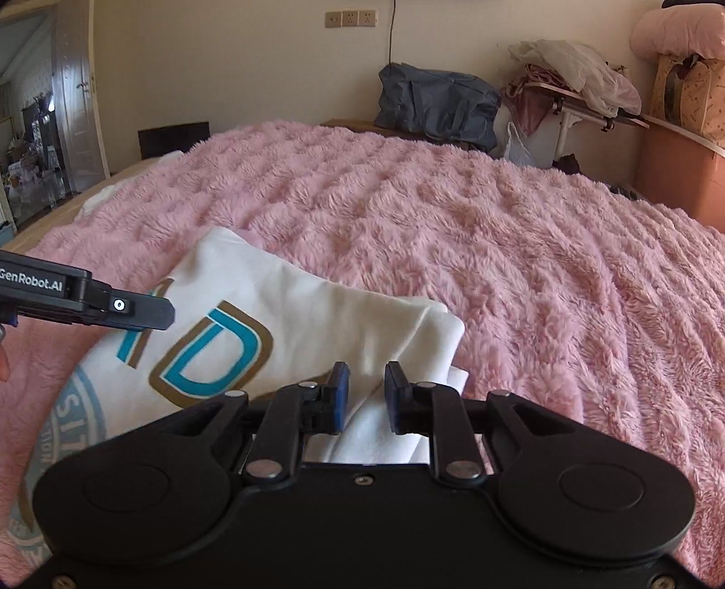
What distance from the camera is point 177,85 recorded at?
63.81 inches

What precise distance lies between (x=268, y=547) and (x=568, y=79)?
131.7 centimetres

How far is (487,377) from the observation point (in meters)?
0.212

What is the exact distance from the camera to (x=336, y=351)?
0.192 m

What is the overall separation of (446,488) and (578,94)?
1325 millimetres

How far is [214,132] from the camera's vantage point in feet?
5.799

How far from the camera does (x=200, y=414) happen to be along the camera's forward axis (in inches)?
2.88

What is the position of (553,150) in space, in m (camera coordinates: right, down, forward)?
(0.818, -0.613, 1.208)

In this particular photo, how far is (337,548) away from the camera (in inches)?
1.54

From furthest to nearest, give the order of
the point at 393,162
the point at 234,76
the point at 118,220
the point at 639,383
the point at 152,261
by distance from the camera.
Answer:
the point at 234,76
the point at 393,162
the point at 118,220
the point at 152,261
the point at 639,383

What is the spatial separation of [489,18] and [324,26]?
79.8 centimetres

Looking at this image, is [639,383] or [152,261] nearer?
[639,383]

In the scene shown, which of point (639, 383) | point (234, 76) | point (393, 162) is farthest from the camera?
point (234, 76)

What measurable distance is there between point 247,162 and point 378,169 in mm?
232

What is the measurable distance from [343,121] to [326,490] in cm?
167.9

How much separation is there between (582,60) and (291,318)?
49.33 inches

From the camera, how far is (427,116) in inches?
48.49

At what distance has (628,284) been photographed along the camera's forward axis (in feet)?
1.004

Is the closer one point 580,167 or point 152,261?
point 152,261

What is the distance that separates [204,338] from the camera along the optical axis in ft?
0.705

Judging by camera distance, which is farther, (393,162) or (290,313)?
(393,162)

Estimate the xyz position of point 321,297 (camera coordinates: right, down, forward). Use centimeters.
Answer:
(-3.1, 0.4, 24.7)

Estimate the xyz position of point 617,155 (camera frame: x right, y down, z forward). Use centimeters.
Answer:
(115.8, -62.5, 112.8)
